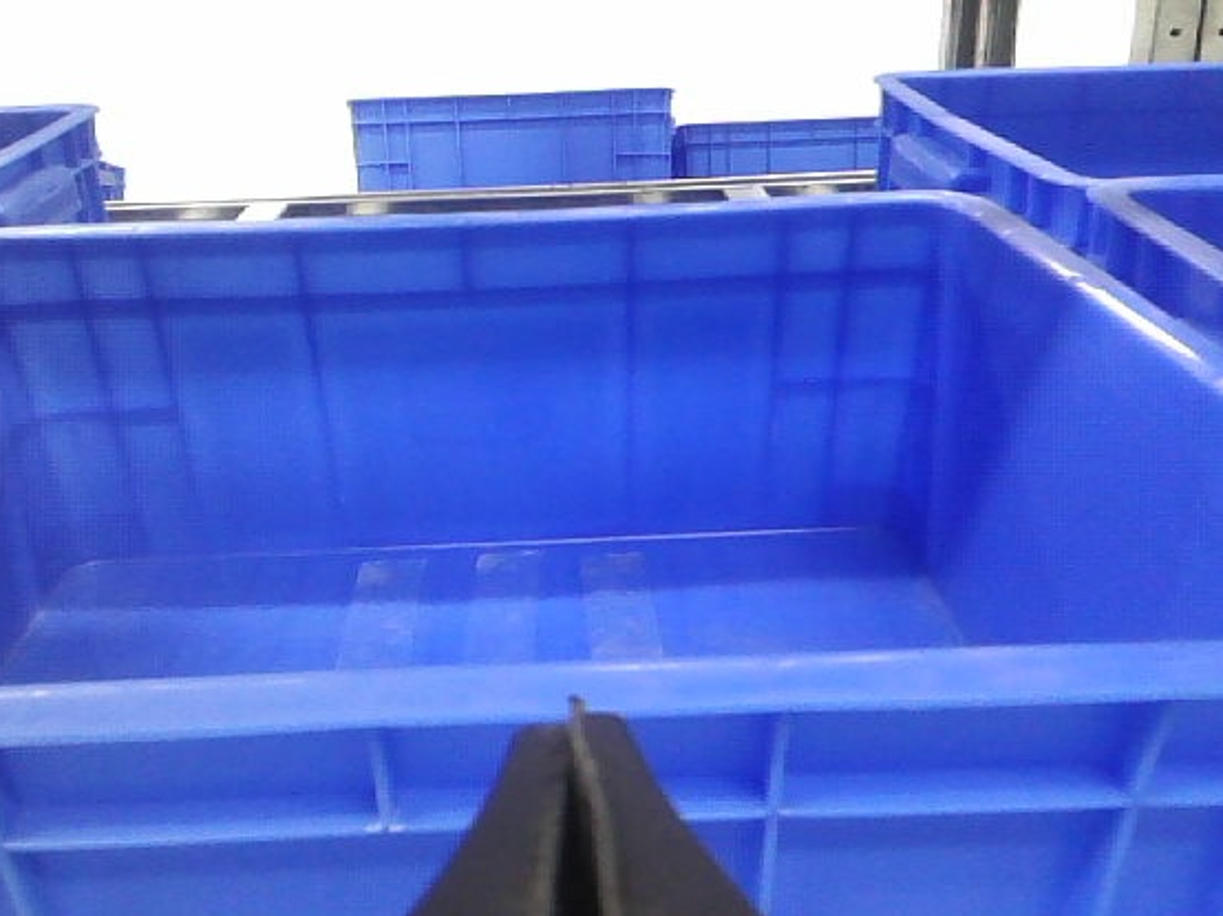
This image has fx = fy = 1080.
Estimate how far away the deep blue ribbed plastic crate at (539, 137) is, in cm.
120.3
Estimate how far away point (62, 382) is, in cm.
45.8
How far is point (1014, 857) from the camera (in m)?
0.196
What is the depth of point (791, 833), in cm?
19.0
